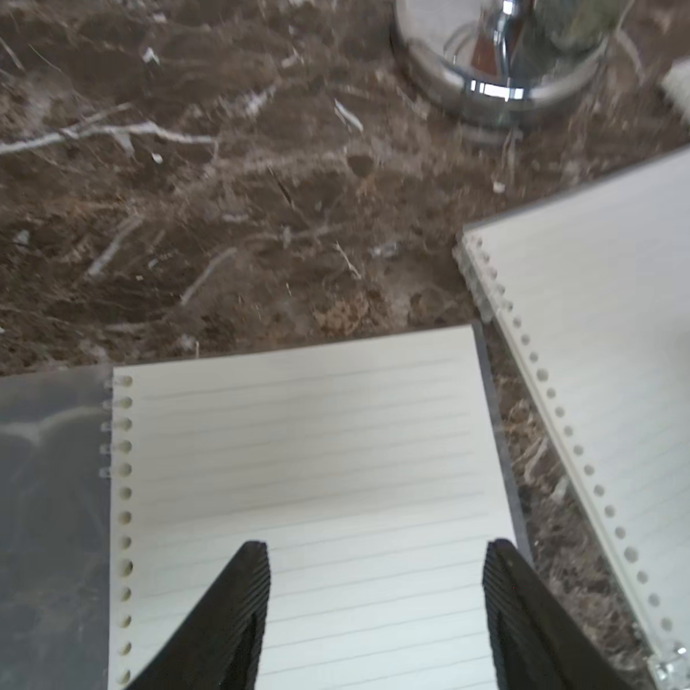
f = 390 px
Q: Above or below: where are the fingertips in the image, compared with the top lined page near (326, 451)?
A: Below.
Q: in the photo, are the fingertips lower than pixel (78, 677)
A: No.
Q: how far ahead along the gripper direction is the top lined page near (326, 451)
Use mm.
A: 85 millimetres.
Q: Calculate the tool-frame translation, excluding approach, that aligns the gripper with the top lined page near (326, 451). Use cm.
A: Left 2.3 centimetres, down 4.2 centimetres.
